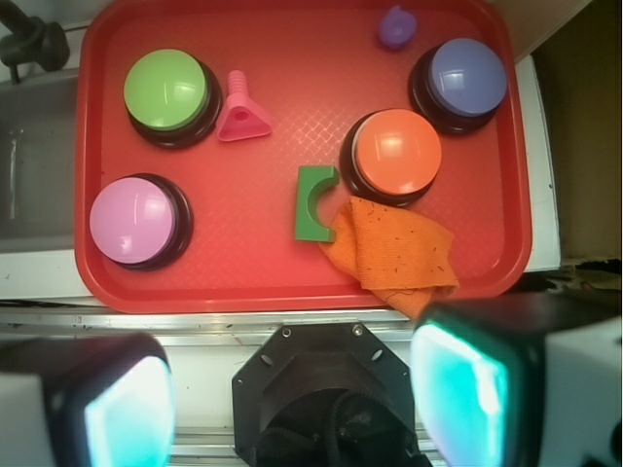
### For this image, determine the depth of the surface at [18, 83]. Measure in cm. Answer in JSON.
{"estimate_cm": 29.7}

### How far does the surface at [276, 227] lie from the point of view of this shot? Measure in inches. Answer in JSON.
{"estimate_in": 11.3}

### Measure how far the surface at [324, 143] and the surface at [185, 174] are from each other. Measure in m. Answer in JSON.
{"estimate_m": 0.129}

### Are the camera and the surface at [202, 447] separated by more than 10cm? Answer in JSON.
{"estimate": true}

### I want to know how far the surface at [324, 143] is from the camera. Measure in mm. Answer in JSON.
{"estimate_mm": 291}

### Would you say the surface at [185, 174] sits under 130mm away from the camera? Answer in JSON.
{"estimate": false}

